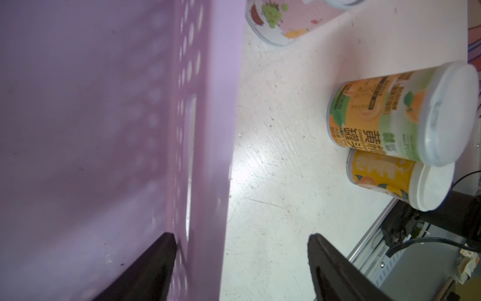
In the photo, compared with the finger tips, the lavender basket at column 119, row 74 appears higher.
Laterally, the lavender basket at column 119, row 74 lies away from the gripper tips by 7.8 centimetres to the left.
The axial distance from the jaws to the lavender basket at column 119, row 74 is 5.4 centimetres.
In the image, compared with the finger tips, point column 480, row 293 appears lower.
